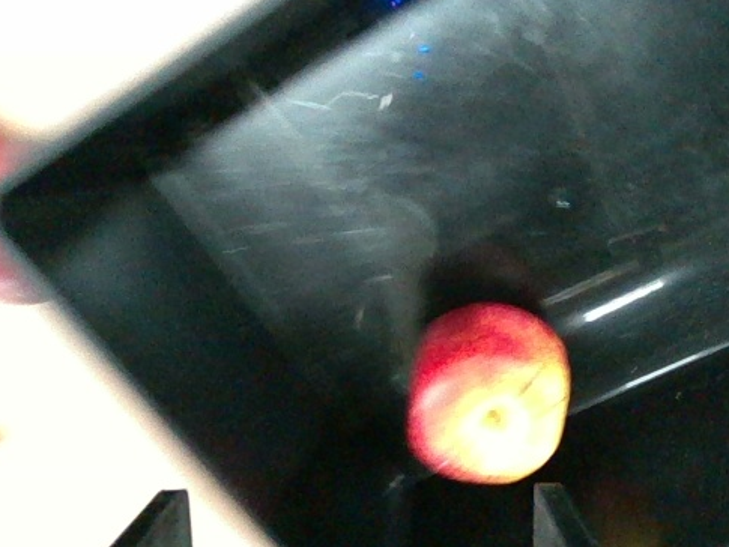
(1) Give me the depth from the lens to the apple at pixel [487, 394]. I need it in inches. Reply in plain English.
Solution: Looking through the camera, the apple at pixel [487, 394] is about 8.9 inches away.
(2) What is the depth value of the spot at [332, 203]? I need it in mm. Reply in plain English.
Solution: The depth of the spot at [332, 203] is 266 millimetres.
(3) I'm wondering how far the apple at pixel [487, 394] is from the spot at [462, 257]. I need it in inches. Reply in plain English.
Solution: Going straight from the spot at [462, 257] to the apple at pixel [487, 394] covers 2.7 inches.
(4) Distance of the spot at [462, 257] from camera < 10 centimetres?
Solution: Nope
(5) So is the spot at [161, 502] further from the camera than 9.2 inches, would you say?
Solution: Nope
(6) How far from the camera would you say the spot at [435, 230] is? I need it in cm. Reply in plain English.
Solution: The range from the camera to the spot at [435, 230] is 26.6 centimetres.
